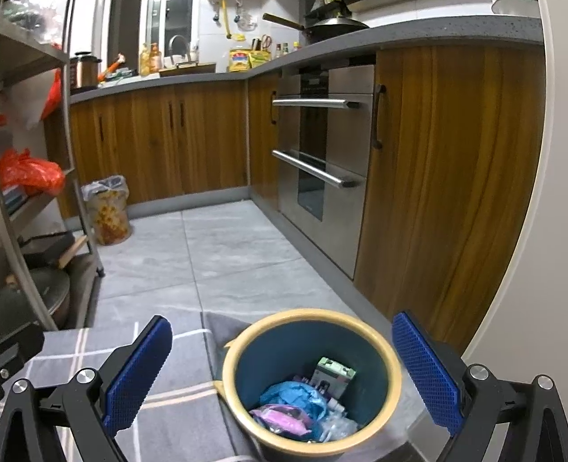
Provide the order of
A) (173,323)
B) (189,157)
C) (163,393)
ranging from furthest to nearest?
(189,157)
(173,323)
(163,393)

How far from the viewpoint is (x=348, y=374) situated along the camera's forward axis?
1.450 feet

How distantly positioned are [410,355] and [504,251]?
0.397 meters

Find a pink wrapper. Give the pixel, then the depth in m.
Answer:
(281, 418), 0.386 m

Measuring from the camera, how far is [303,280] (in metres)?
1.002

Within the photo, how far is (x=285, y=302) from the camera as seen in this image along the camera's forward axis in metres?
0.888

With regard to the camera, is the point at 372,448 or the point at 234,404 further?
the point at 372,448

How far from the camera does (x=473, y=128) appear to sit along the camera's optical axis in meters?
0.356

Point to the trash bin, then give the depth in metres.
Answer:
(390, 385), 0.325 metres

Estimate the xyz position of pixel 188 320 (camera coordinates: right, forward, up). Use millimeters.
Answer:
(-183, 482, -168)

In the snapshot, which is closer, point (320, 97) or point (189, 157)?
point (320, 97)

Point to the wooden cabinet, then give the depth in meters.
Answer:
[453, 177], 0.423 meters

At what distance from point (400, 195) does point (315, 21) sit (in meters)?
1.647

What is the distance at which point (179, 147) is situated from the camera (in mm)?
1432

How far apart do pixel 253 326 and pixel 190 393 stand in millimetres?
153

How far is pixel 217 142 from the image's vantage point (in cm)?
151.1

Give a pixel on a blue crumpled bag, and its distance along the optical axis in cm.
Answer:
(292,396), 44.6 cm

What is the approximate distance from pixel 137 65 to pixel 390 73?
2013 mm

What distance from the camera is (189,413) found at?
1.007 ft

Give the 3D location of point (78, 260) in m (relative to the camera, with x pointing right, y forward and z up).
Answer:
(-0.817, 0.864, -0.110)

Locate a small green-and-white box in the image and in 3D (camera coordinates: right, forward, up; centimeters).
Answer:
(334, 376), at (9.5, 45.8, -27.1)

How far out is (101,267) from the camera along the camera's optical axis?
0.957 metres
